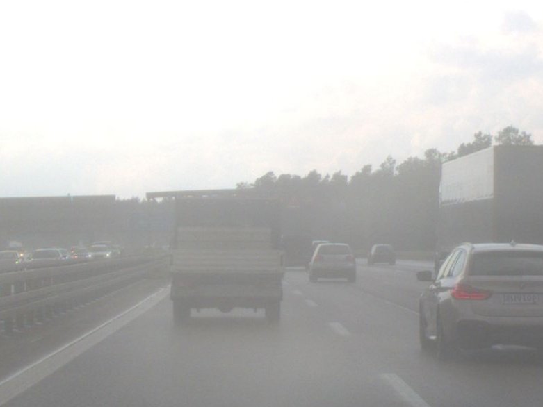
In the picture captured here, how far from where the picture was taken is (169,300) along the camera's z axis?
41.2 m

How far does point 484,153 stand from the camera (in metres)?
60.8

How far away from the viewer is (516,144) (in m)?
60.7

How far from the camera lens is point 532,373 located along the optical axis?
27.4 metres

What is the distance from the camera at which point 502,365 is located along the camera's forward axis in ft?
90.2

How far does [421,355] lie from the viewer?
27.6 metres
